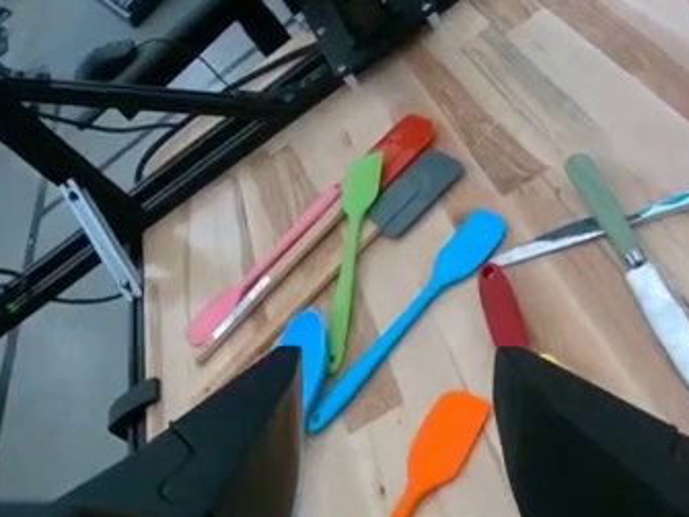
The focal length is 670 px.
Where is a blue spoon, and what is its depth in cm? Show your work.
Pixel: (482, 233)
Opposite edges: (328, 424), (495, 215)
Apparent size = √((495 - 328)² + (424 - 215)²) = 268 px
Real size ≈ 19.6 cm
Distance from the camera = focal length × real size / apparent size = 670 × 19.6 / 268 = 49.0 cm
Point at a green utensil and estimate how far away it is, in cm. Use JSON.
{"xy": [363, 180], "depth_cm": 59.5}
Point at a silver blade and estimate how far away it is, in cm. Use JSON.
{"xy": [669, 320], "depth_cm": 37.9}
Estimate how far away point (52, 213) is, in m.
3.167
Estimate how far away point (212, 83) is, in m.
0.926
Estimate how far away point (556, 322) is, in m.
0.422
